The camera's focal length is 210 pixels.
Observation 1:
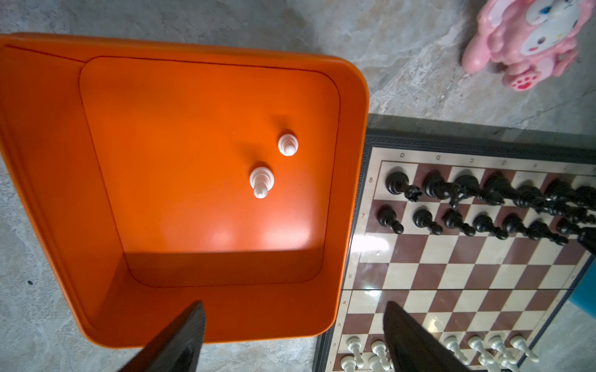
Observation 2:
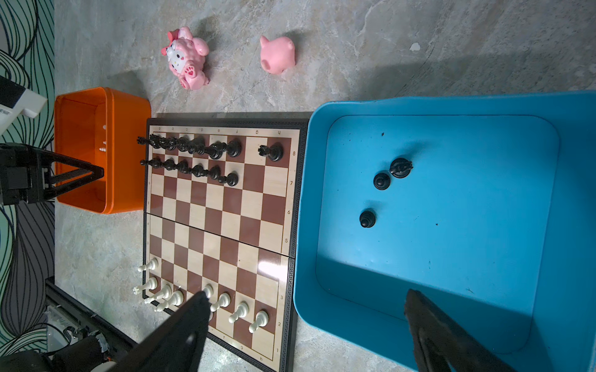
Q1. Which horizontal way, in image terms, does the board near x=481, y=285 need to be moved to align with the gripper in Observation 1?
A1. left

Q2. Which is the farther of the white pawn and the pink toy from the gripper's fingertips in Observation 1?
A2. pink toy

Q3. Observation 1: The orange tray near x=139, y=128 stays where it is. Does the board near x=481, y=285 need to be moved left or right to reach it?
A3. left

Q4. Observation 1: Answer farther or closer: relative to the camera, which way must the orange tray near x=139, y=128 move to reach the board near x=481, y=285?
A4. farther

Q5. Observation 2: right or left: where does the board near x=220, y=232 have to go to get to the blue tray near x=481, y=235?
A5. right

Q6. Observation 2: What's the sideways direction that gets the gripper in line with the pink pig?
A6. left

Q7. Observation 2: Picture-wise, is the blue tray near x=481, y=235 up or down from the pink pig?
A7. down

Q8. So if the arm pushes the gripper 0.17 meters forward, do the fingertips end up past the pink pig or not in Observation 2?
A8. no

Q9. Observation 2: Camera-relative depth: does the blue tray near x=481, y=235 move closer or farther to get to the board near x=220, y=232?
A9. farther

